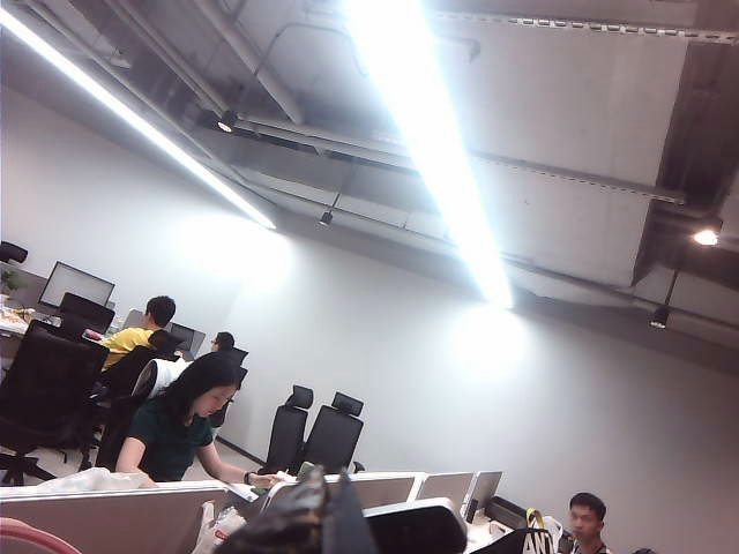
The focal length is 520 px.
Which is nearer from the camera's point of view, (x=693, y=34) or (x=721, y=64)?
(x=693, y=34)

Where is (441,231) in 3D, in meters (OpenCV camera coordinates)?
(0.564, -0.428, 4.744)

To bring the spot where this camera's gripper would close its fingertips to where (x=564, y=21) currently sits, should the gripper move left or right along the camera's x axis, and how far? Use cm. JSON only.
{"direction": "right", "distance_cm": 61.9}

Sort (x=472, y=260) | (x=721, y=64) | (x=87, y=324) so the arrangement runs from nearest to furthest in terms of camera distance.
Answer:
(x=721, y=64) < (x=87, y=324) < (x=472, y=260)

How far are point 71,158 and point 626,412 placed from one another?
584.6 cm

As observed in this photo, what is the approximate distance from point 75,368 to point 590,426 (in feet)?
12.989

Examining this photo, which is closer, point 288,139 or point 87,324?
point 87,324

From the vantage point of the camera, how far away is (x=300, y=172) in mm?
5560

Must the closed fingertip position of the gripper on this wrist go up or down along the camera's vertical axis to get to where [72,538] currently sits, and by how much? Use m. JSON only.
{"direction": "down", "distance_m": 0.355}

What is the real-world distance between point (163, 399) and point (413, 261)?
3831mm

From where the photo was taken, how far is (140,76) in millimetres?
5055

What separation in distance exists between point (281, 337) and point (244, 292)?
32.54 inches

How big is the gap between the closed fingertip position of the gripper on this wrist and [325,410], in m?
4.713

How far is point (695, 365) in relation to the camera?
4.569m

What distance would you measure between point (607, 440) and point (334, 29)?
389.6cm

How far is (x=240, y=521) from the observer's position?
109.0 cm

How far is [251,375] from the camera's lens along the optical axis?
5664 millimetres

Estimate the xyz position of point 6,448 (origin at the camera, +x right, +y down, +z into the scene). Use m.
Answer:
(-2.193, 1.000, 3.080)

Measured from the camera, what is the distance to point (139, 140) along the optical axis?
5834 mm

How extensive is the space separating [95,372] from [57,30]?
2.922 m

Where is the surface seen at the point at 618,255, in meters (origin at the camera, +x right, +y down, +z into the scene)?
(1.596, -0.153, 3.517)

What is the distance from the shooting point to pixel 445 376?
5040mm

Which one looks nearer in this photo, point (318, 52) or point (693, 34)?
point (693, 34)

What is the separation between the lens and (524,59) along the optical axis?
2.069m

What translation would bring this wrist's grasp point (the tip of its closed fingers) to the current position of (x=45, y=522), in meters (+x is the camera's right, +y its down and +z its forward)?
(-0.465, 0.309, 0.649)

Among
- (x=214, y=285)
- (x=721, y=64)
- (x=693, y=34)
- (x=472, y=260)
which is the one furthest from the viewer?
(x=214, y=285)

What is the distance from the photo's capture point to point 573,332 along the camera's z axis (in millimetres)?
4913
